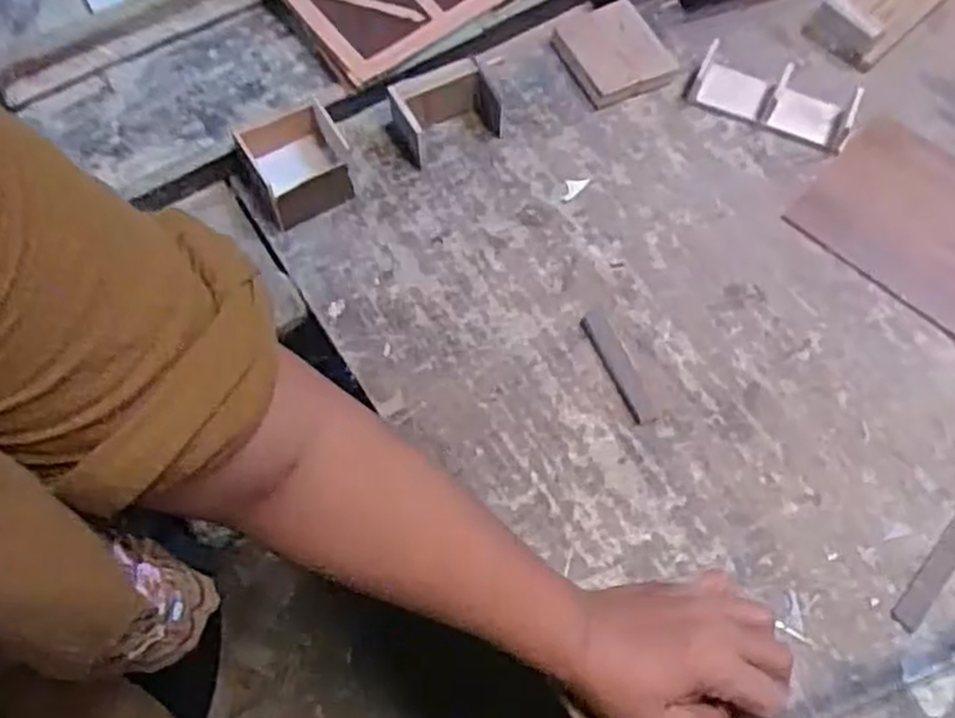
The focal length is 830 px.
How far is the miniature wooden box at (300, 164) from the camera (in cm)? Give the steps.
Edges: (270, 116), (318, 215)
Physical size ≈ 8.0 cm
Apparent size = √((318 − 270)² + (215 − 116)²) = 110 px
Depth = focal length × physical size / apparent size = 830 × 8.0 / 110 = 60.4 cm
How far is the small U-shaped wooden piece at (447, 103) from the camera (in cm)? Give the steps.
Edges: (390, 133), (497, 89)
Physical size ≈ 8.7 cm
Apparent size = √((497 − 390)² + (133 − 89)²) = 116 px
Depth = focal length × physical size / apparent size = 830 × 8.7 / 116 = 62.2 cm
